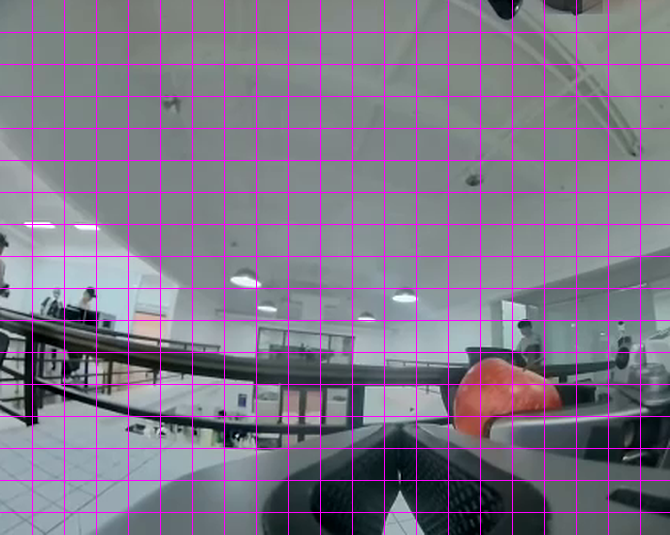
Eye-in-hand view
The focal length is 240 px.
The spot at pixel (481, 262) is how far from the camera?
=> 388 centimetres.
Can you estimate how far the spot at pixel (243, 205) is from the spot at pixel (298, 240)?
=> 124 centimetres.
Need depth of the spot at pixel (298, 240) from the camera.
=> 494 centimetres.
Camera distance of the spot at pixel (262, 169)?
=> 352 centimetres.
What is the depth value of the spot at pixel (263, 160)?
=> 335 centimetres.
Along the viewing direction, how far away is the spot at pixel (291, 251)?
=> 534 centimetres.
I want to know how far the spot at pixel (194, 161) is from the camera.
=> 340 centimetres.
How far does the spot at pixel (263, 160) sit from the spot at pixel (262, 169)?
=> 19 centimetres.
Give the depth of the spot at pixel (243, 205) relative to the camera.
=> 426 centimetres.
